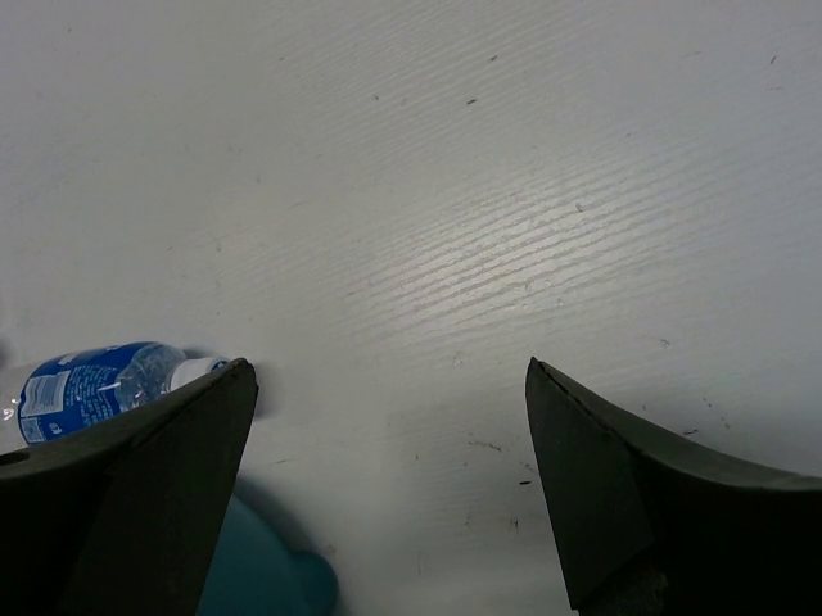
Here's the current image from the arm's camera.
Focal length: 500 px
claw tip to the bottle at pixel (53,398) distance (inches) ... 8
